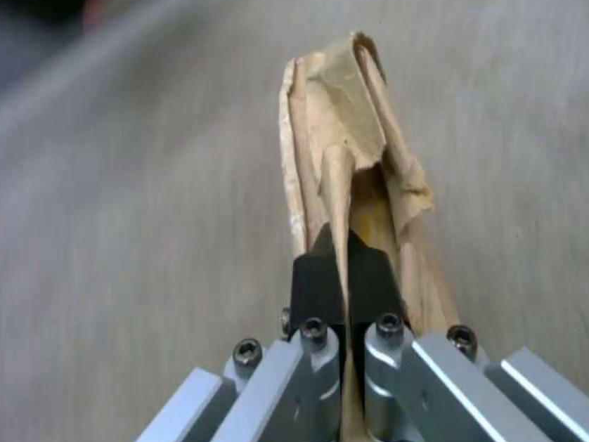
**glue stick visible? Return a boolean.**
False

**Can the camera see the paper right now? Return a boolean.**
True

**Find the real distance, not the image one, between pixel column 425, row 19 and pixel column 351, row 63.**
13.2 inches.

